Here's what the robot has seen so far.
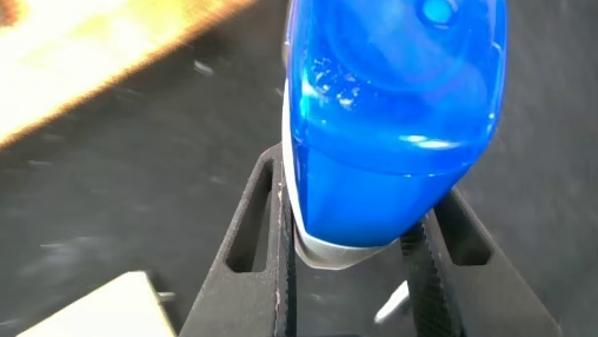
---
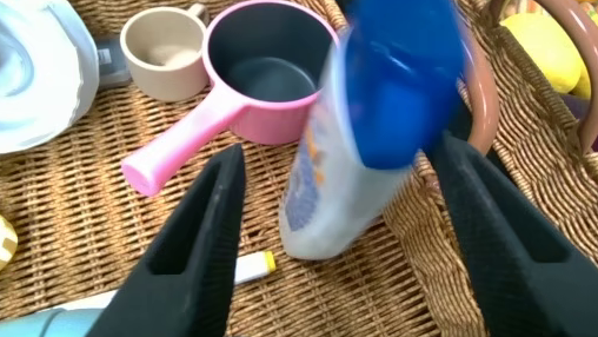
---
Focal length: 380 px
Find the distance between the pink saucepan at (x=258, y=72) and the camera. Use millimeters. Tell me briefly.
285 mm.
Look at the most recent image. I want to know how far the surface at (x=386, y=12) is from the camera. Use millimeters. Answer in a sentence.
Its depth is about 96 mm.
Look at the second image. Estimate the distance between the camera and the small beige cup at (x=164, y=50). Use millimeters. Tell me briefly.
277 mm or so.
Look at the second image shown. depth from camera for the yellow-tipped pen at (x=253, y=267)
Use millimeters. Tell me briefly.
222 mm from the camera.
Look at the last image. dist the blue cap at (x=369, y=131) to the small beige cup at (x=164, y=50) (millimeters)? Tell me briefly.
221 mm or so.
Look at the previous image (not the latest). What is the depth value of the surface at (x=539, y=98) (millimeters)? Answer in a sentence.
That's 285 mm.
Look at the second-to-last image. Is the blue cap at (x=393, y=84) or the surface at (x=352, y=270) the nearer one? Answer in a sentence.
The blue cap at (x=393, y=84) sits closer.
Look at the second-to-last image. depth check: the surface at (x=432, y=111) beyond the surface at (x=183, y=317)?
No.
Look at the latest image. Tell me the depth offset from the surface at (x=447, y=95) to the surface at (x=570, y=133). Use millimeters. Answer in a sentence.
That's about 138 mm.
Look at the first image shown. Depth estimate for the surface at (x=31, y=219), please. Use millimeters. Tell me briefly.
Approximately 227 mm.
